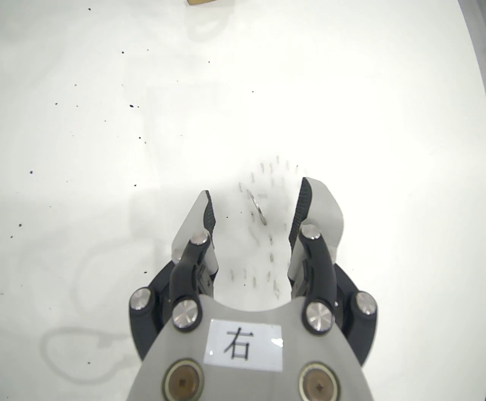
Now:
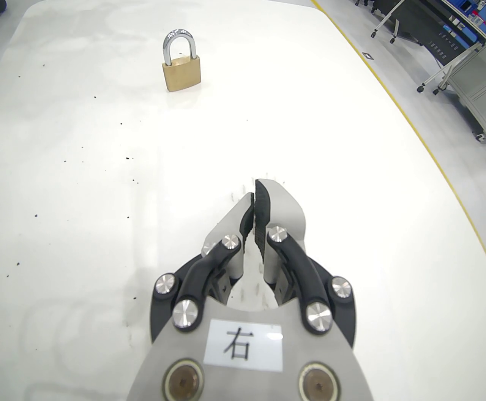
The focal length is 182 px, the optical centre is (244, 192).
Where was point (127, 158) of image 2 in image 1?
[130, 105]
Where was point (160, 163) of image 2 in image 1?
[172, 118]
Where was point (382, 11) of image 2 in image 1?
out of view
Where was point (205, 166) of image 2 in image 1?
[228, 129]
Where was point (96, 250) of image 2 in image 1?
[100, 217]
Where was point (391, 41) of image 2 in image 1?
out of view
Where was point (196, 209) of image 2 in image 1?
[212, 185]
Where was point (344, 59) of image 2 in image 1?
out of view
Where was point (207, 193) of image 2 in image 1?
[227, 166]
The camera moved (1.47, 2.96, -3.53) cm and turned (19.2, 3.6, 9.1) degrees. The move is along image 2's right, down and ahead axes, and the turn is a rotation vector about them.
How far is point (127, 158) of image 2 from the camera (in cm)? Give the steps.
In image 1: (130, 105)
Lens distortion: too large to triangulate
Estimated depth: about 18.0 cm
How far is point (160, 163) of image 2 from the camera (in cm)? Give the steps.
In image 1: (172, 118)
Lens distortion: small
Without the rotation = (172, 118) rotated by (-19.2, -3.6, -9.1) degrees = (158, 194)
Disparity in y = 194 - 163 = 31 px
Pixels from centre = 194 - 192 = 2 px
Depth = (focal length * move down - pixels from centre * move ahead) / disparity = (182 * 2.96 - 2 * (-3.53)) / 31 = (538.72 - (-7.06)) / 31 = 545.78 / 31 = 17.6 cm
